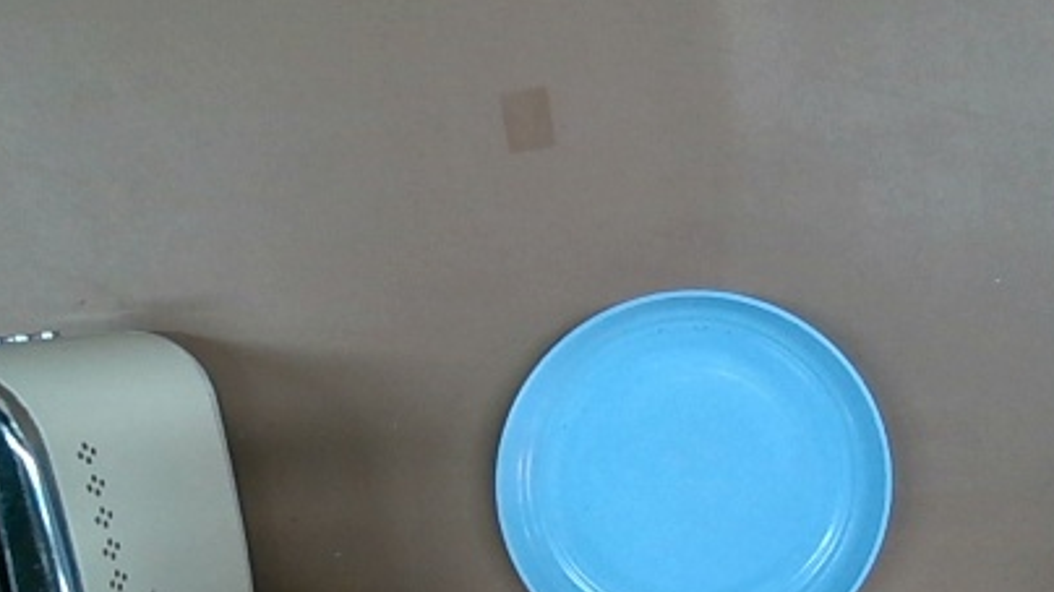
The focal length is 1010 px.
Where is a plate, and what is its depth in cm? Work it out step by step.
Location: (692, 449)
Endpoints: (496, 481), (890, 481)
Apparent span = 890 - 496 = 394 px
Actual span: about 20.0 cm
Depth = focal length * actual span / apparent span = 1010 * 20.0 / 394 = 51.3 cm
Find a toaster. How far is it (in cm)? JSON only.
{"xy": [19, 496], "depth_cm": 36.7}
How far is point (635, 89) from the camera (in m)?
0.500
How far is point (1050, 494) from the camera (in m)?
0.522
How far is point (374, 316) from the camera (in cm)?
52.9
